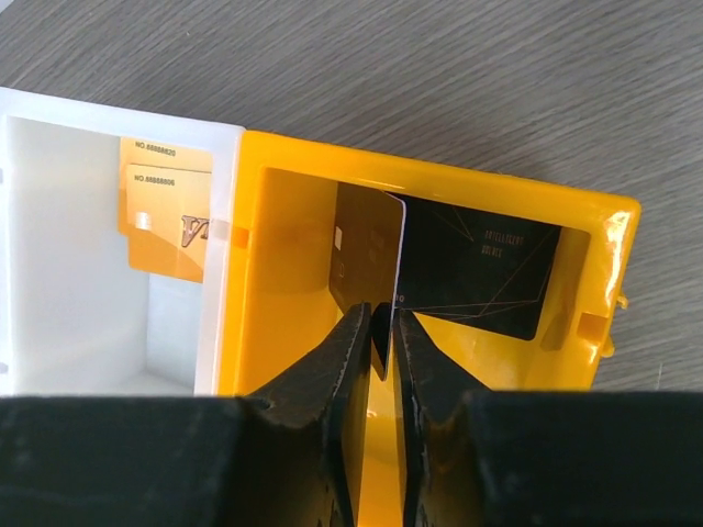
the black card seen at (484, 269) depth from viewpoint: 188 mm
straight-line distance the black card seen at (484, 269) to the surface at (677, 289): 77 mm
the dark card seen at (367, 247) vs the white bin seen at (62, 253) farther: the white bin
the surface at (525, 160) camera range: 195 mm
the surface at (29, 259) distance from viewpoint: 220 mm
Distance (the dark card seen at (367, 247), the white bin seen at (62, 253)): 157 mm
